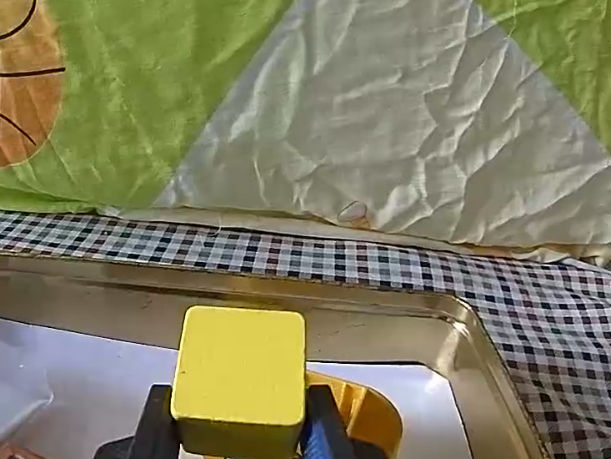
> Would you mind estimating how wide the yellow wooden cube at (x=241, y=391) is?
About 2.9 cm
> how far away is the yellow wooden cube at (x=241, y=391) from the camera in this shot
About 10.8 cm
